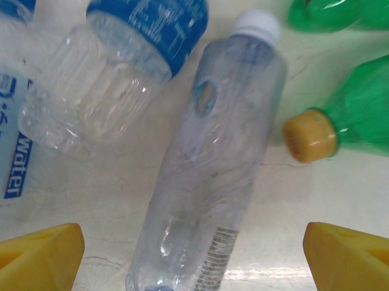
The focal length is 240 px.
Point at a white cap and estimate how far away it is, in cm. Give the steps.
Location: (257, 25)
Opposite edges: (236, 19), (280, 31)
Apparent size = sqrt((280 - 236)^2 + (31 - 19)^2) = 46 px
Physical size ≈ 2.8 cm
Distance from the camera = focal length * physical size / apparent size = 240 * 2.8 / 46 = 14.6 cm
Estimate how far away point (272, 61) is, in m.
0.13
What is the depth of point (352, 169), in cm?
17.5
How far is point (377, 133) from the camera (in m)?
0.13
